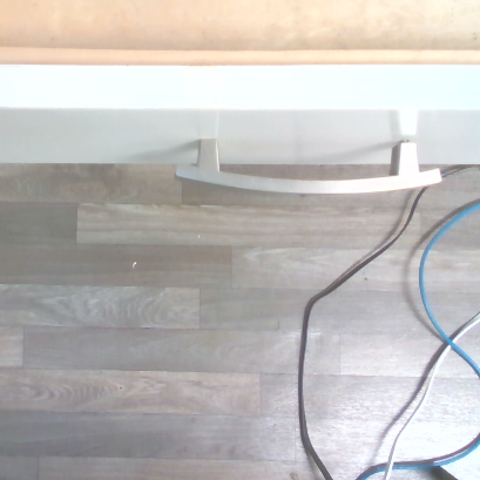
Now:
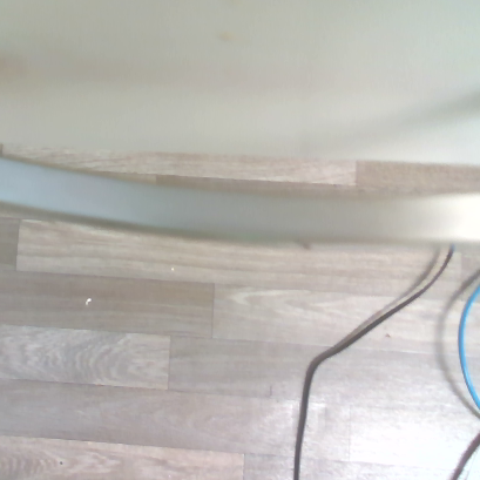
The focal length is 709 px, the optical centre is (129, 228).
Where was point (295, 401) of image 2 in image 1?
[297, 332]
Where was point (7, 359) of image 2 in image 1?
[74, 312]
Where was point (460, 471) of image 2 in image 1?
[425, 378]
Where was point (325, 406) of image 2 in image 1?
[320, 334]
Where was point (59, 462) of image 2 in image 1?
[119, 388]
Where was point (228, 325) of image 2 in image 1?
[243, 277]
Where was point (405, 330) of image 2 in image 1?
[379, 274]
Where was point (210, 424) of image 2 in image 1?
[233, 353]
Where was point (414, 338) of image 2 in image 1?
[386, 280]
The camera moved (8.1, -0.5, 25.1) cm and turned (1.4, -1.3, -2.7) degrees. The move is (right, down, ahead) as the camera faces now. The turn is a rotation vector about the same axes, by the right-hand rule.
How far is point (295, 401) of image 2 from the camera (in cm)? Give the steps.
Match in image 1: (297, 332)
Lens distortion: small
Without the rotation = (297, 332) rotated by (-1.4, 1.3, 2.7) degrees = (309, 359)
Parallax in y = 359 - 401 = -42 px
Pixels from centre = 359 - 228 = 131 px
Depth = (focal length * move down - pixels from centre * move ahead) / parallax = (709 * (-0.5) - 131 * 25.1) / (-42) = (-354.5 - 3288.1) / (-42) = -3642.6 / (-42) = 86.7 cm
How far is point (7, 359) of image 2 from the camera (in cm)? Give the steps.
Match in image 1: (74, 312)
Lens distortion: small
Without the rotation = (74, 312) rotated by (-1.4, 1.3, 2.7) degrees = (86, 327)
Parallax in x = 86 - 7 = 79 px
Pixels from centre = 86 - 129 = -43 px
Depth = (focal length * move right - pixels from centre * move ahead) / parallax = (709 * 8.1 - (-43) * 25.1) / 79 = (5742.9 - (-1079.3)) / 79 = 6822.2 / 79 = 86.4 cm
